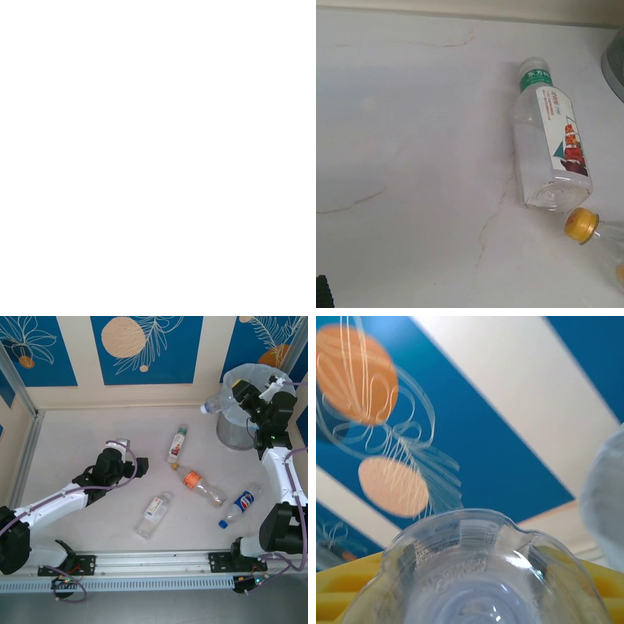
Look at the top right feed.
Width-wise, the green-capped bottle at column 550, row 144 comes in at 7.2 cm.
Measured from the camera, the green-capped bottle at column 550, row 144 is 29.0 cm away.
